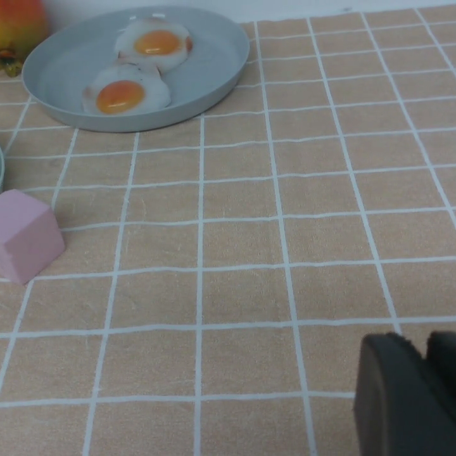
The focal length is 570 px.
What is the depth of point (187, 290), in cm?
30.8
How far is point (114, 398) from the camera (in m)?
0.265
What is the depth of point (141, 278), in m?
0.318
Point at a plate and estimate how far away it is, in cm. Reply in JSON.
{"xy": [73, 54], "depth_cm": 51.6}
